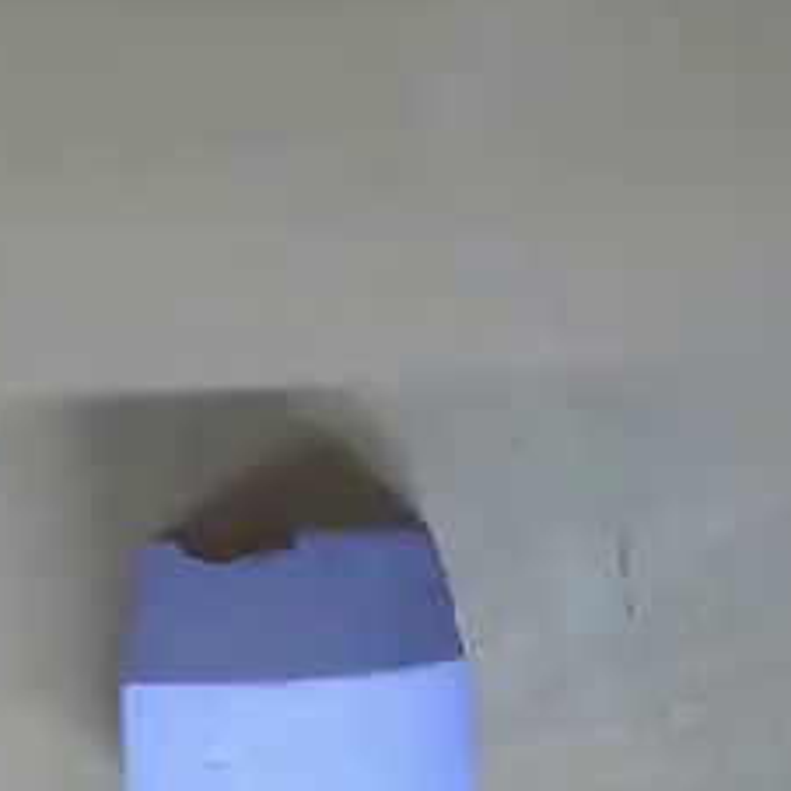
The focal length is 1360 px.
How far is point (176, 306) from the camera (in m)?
0.257
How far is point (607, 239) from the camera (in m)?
0.260
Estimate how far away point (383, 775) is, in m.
0.220
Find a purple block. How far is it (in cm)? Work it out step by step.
Position in the image: (299, 761)
Opposite edges: (128, 765), (471, 744)
Apparent size = sqrt((471 - 128)**2 + (765 - 744)**2) = 344 px
True size ~ 5.6 cm
Depth = focal length * true size / apparent size = 1360 * 5.6 / 344 = 22.1 cm
